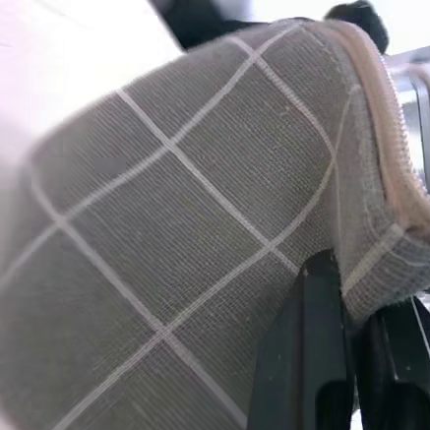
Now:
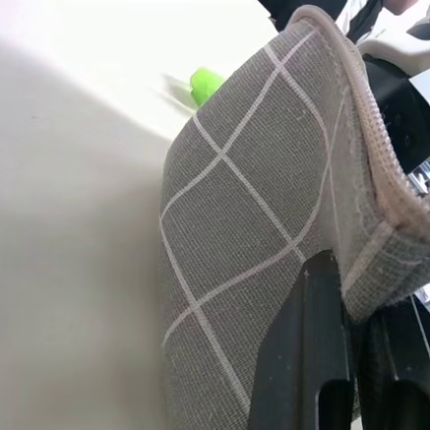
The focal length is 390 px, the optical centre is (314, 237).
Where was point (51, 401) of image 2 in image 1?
out of view
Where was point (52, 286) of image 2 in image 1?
out of view
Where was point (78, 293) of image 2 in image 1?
out of view
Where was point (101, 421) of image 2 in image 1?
out of view
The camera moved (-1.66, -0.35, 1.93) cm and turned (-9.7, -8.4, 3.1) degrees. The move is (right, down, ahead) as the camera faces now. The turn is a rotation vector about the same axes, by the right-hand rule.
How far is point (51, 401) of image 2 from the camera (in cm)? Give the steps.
In image 1: out of view, so can't triangulate
Depth by eye ≈ 10.5 cm
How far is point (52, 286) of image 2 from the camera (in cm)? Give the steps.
In image 1: out of view, so can't triangulate
Depth by eye ≈ 12.3 cm
